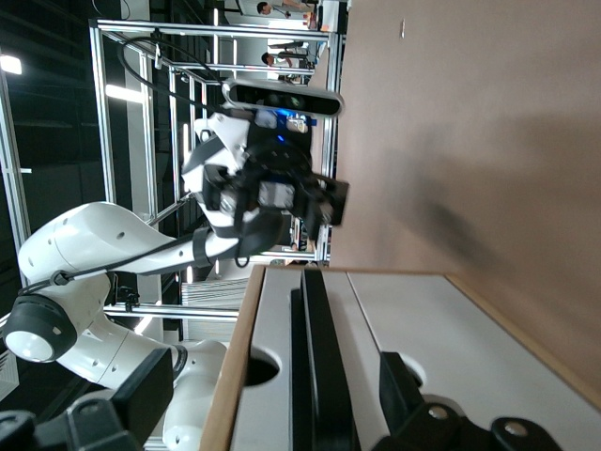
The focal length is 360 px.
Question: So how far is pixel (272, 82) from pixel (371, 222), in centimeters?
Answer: My estimate is 47.0 centimeters.

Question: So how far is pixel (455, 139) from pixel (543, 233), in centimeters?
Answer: My estimate is 17.0 centimeters.

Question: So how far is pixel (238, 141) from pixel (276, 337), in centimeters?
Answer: My estimate is 20.0 centimeters.

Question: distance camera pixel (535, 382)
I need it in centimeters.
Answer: The camera is 20.2 centimeters from pixel (535, 382).

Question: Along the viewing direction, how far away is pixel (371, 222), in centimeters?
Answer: Somewhere near 75.7 centimeters.

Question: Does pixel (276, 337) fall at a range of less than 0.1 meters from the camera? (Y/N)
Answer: N

